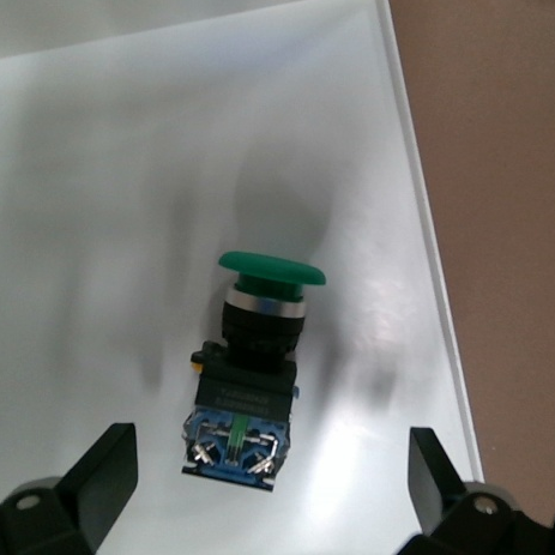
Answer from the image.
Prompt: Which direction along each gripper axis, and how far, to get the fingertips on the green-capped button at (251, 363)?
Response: 1.0 cm to the left; 2.4 cm up; 0.8 cm forward

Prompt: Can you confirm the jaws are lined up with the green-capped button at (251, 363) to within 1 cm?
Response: no

